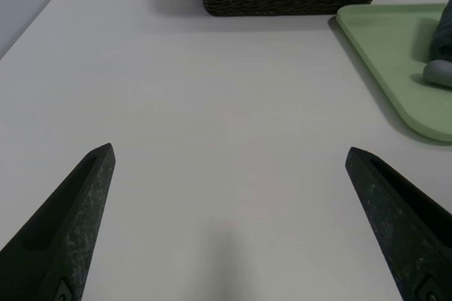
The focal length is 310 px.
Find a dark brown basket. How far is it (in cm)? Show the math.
Location: (228, 1)
Endpoints: (202, 1), (370, 1)
Span in the image = 370 - 202 = 168 px
Physical span ~ 23.2 cm
Distance = focal length * physical span / span in the image = 310 * 23.2 / 168 = 42.8 cm
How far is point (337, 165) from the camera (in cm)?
24.8
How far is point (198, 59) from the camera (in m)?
0.361
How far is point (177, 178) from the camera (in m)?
0.243
